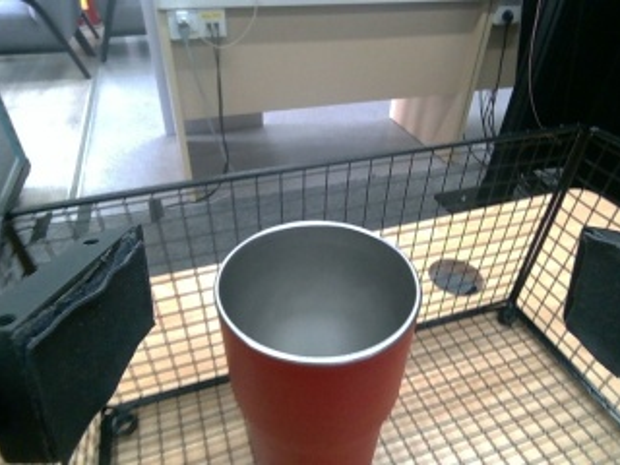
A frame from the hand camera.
The distance from the camera to the point at (x=541, y=295) is 14.6 in.
Relative to the point at (x=307, y=35), the point at (x=341, y=124) is further back by 34.3 in.
The photo places the point at (x=270, y=403) at a depth of 6.3 in.
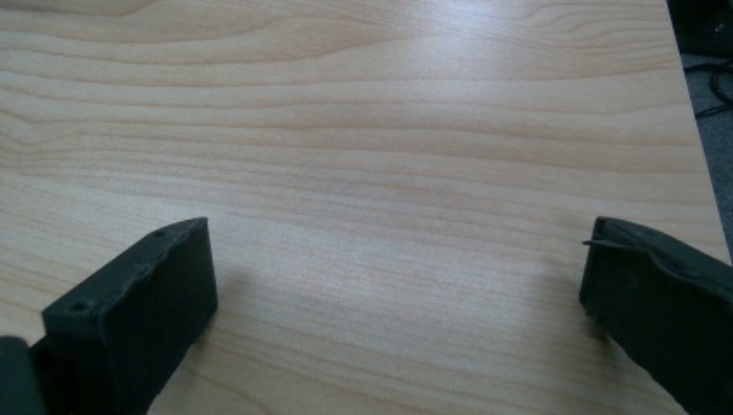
The distance from the camera to the point at (x=166, y=19) is 5.8 in.
Relative to the point at (x=673, y=134), the point at (x=680, y=19) is further back by 42.2 in.
The photo places the point at (x=56, y=248) at a depth of 4.1 in.
